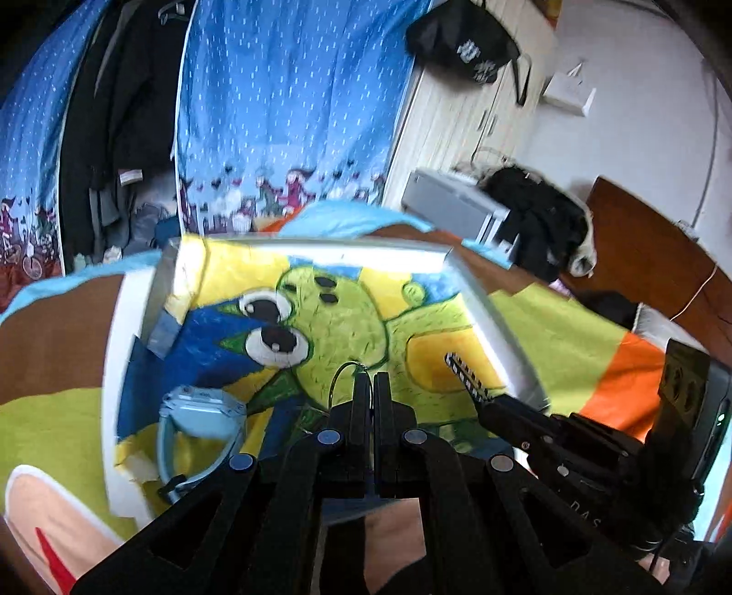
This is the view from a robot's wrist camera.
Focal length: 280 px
How far from the spot at pixel (347, 512) is the spot at pixel (330, 473)?
A: 0.051 m
B: 0.027 m
C: 0.098 m

C

nearer the camera? the spot at pixel (330, 473) or the spot at pixel (347, 512)
A: the spot at pixel (330, 473)
B: the spot at pixel (347, 512)

A

distance from camera to the spot at pixel (334, 439)?
A: 0.077 m
B: 0.141 m

A

